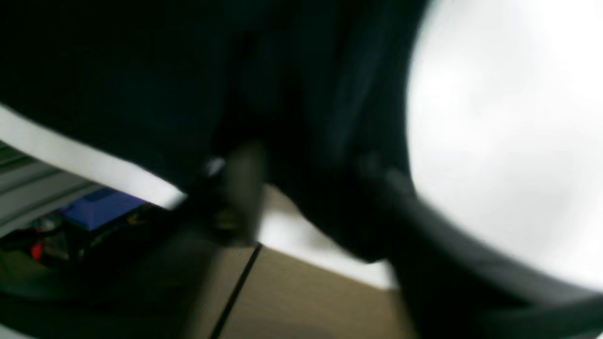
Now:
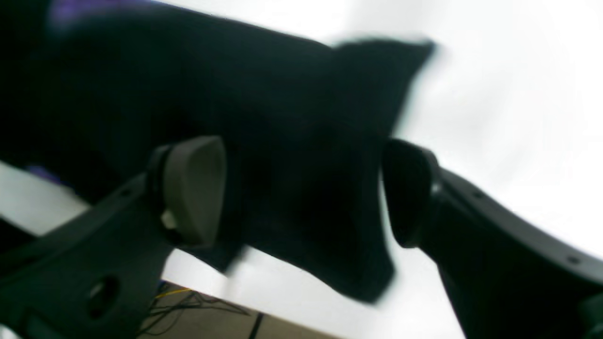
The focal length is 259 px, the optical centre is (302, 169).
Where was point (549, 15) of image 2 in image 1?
out of view
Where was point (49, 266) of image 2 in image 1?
on the gripper
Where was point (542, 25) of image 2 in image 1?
out of view
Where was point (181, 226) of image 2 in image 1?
on the gripper
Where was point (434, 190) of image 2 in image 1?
on the gripper
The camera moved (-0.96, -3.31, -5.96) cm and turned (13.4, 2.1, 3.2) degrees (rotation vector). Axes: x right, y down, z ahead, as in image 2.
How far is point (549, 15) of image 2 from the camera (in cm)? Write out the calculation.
Same point in image 1: out of view, so can't triangulate
Depth ≈ 16.9 cm
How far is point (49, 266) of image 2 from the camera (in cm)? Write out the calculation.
Same point in image 1: it moves with the camera, so can't triangulate
Depth ≈ 4.6 cm
